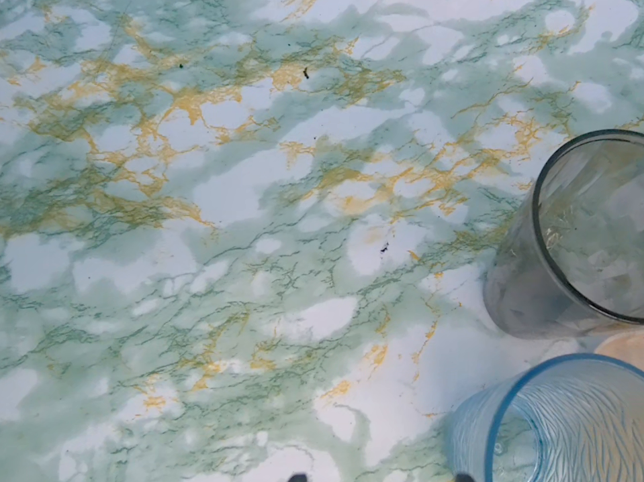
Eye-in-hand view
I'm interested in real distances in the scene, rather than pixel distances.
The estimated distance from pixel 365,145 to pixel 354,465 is 217 mm.
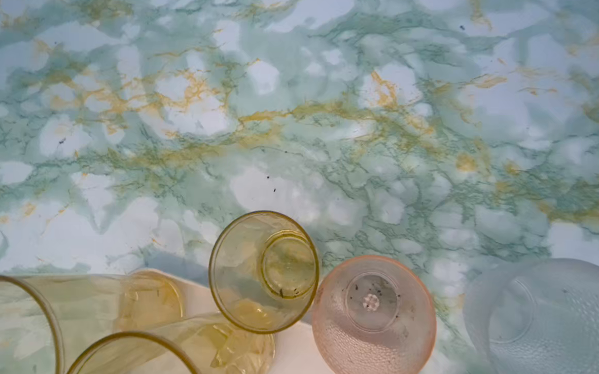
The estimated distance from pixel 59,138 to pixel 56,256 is 112 mm.
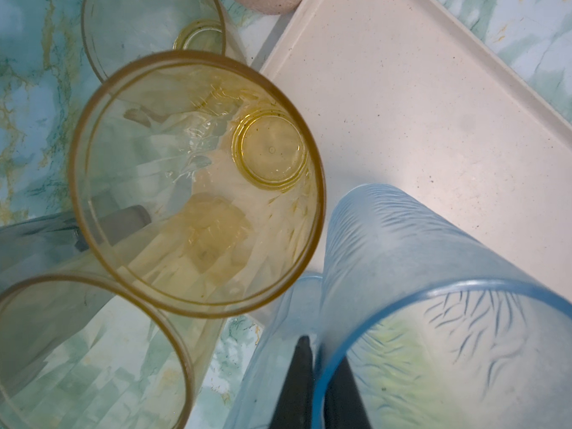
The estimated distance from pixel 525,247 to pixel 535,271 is 23 mm.
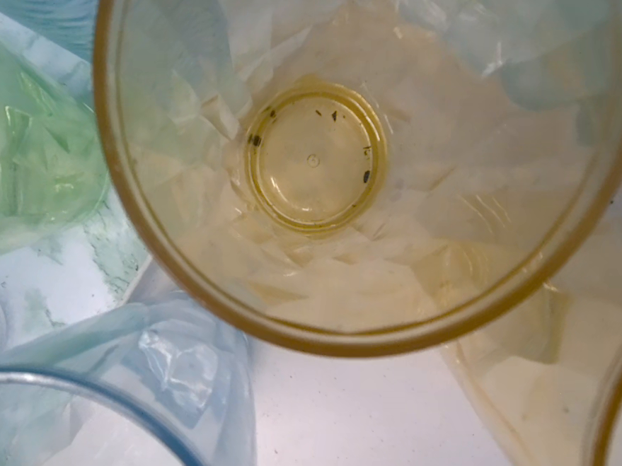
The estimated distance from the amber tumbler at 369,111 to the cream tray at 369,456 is 146 mm.
